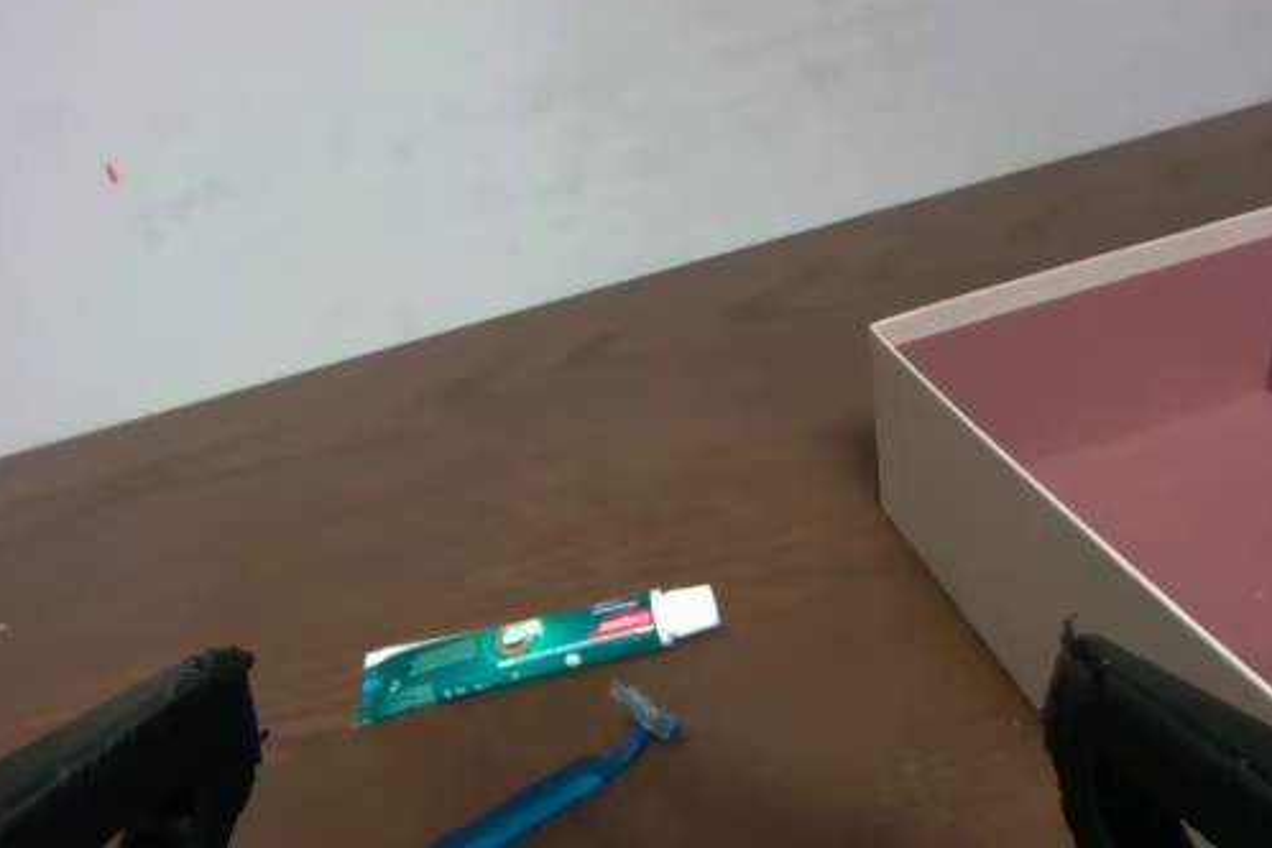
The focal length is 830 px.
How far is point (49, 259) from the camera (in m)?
0.535
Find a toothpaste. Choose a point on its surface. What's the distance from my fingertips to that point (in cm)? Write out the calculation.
Where the fingertips would meet: at (626, 683), depth ≈ 9.5 cm
Toothpaste: at (438, 670), depth ≈ 32.1 cm
Ahead = object depth - fingertip depth = 32.1 - 9.5 = 22.6 cm
Right of the fingertips ≈ -7.5 cm
Down from the fingertips ≈ 7.5 cm
Straight-line distance = √(ahead² + right² + down²) = √(22.6² + (-7.5)² + 7.5²) = 25.0 cm
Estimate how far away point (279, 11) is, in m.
0.495
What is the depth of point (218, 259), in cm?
55.6
